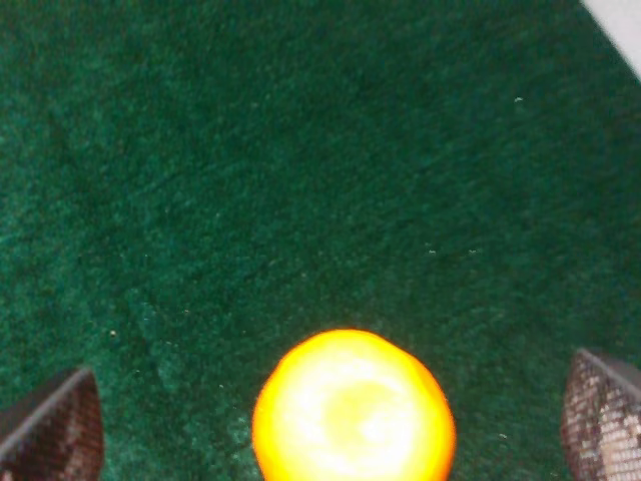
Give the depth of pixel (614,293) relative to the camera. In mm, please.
283 millimeters.
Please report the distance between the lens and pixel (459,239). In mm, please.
290 millimeters.
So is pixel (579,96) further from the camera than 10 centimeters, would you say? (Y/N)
Y.
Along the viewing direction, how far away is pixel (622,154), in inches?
11.9 inches.
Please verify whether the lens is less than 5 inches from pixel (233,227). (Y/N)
N.
